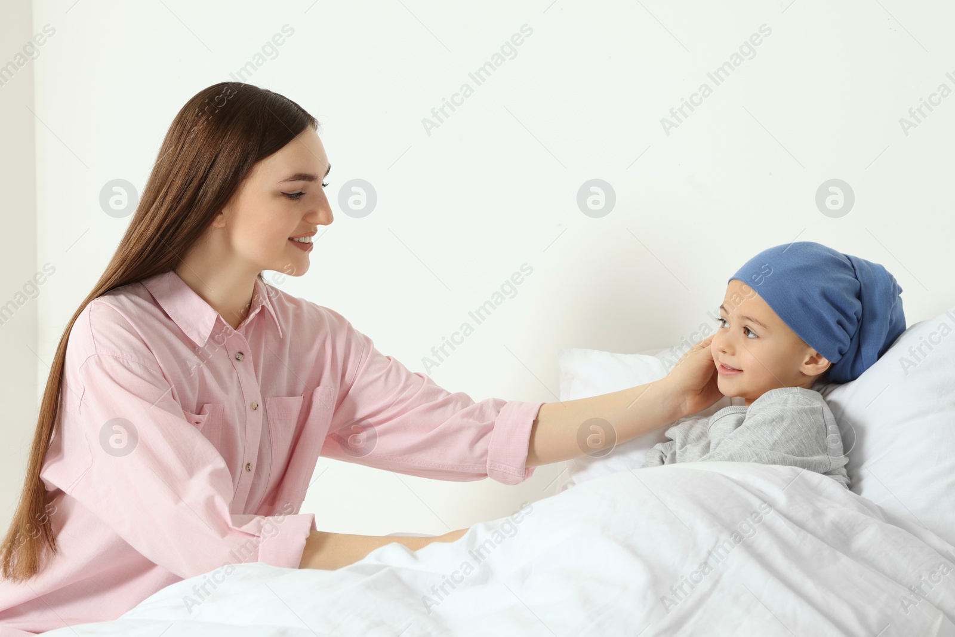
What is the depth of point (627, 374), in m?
1.471
